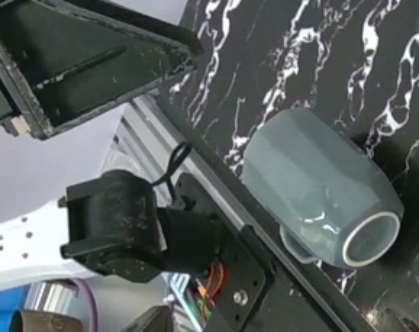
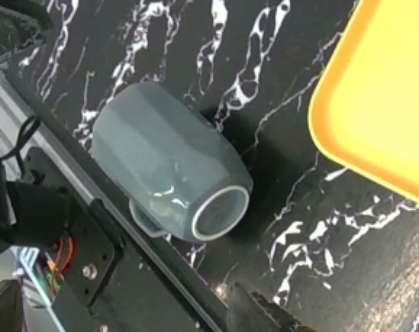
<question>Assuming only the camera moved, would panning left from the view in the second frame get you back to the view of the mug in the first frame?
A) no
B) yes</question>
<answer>B)</answer>
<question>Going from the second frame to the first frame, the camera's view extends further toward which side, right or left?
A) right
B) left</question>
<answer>B)</answer>
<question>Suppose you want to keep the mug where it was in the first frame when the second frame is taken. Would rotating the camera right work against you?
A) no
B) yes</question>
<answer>B)</answer>
